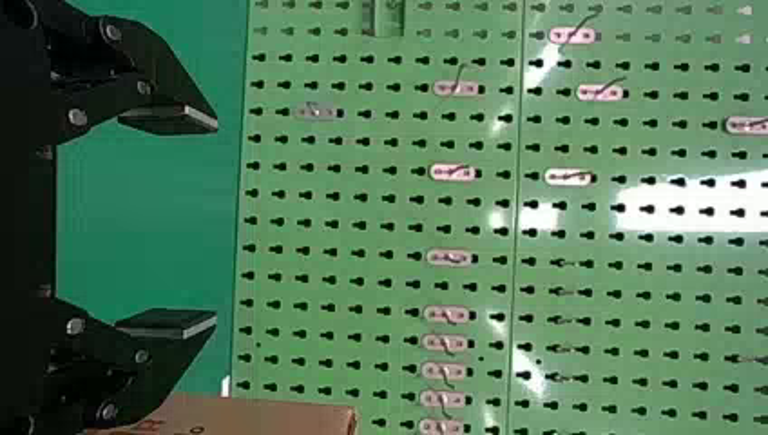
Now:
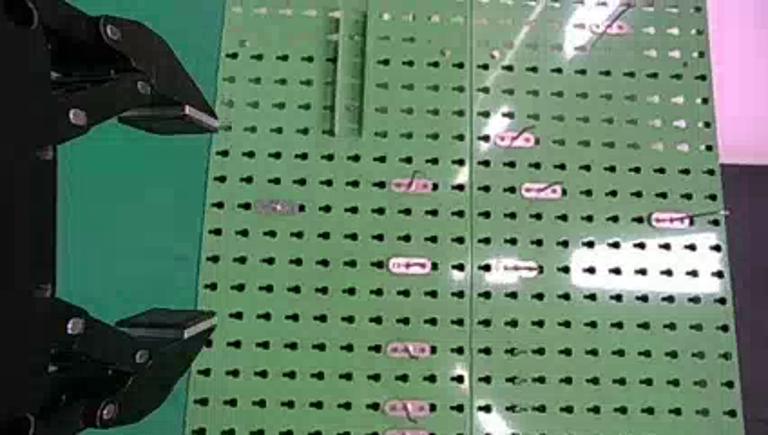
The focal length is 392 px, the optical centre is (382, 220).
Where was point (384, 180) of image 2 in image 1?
[427, 82]
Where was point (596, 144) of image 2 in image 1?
[668, 38]
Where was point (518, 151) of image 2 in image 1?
[576, 48]
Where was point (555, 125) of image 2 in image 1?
[620, 18]
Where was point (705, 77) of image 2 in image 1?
out of view
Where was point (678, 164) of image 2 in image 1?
[765, 60]
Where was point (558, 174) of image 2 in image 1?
[620, 74]
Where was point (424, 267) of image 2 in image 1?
[468, 173]
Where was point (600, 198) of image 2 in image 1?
[667, 101]
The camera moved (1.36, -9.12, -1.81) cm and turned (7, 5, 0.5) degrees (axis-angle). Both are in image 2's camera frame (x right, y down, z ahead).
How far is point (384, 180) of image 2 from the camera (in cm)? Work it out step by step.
In image 1: (427, 82)
Lens distortion: small
Without the rotation = (427, 82) rotated by (-7, -5, -0.5) degrees = (391, 134)
Parallax in y = 134 − 180 = -46 px
Pixels from centre = 134 − 220 = -86 px
Depth = (focal length × move down − pixels from centre × move ahead) ÷ parallax = (392 × (-9.12) − (-86) × (-1.81)) ÷ (-46) = (-3575.04 − 155.66) ÷ (-46) = -3730.7 ÷ (-46) = 81.1 cm
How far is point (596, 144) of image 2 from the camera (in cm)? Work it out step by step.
In image 1: (668, 38)
Lens distortion: small
Without the rotation = (668, 38) rotated by (-7, -5, -0.5) degrees = (606, 99)
Parallax in y = 99 − 144 = -45 px
Pixels from centre = 99 − 220 = -121 px
Depth = (focal length × move down − pixels from centre × move ahead) ÷ parallax = (392 × (-9.12) − (-121) × (-1.81)) ÷ (-45) = (-3575.04 − 219.01) ÷ (-45) = -3794.05 ÷ (-45) = 84.3 cm
